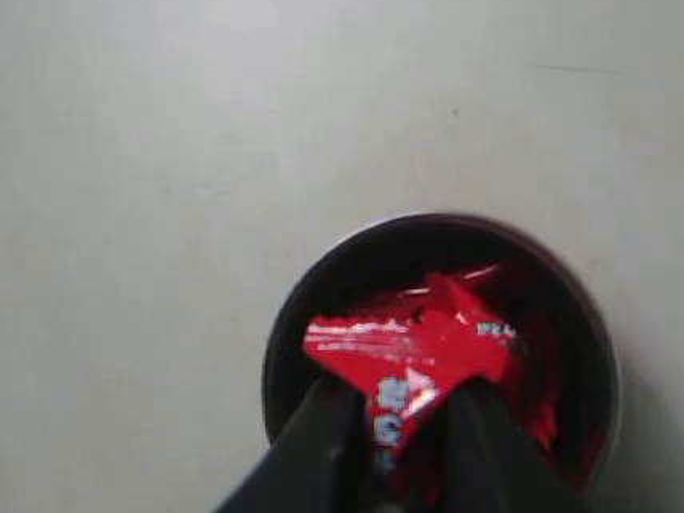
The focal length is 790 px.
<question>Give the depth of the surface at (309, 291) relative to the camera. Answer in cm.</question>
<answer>The depth is 15.4 centimetres.</answer>
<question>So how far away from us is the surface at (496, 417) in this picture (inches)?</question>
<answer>That's 4.0 inches.</answer>
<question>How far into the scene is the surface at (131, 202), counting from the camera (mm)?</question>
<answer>I'd say 250 millimetres.</answer>
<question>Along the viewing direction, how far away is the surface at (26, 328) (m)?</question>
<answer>Estimated at 0.255 metres.</answer>
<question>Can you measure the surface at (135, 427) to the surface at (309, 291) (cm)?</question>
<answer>Roughly 11.3 centimetres in a straight line.</answer>
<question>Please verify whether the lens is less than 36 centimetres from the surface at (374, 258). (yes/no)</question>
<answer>Yes</answer>
